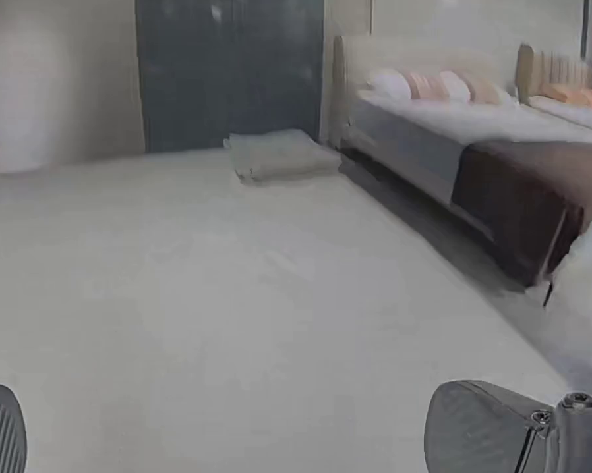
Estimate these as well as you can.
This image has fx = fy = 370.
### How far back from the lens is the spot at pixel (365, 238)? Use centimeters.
80.5 cm or so.

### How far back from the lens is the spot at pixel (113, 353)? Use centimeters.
47.0 cm or so.

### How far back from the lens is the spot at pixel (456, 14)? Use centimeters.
295.4 cm or so.

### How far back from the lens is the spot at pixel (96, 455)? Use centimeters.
33.5 cm or so.

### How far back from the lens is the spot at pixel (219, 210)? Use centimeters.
87.6 cm or so.

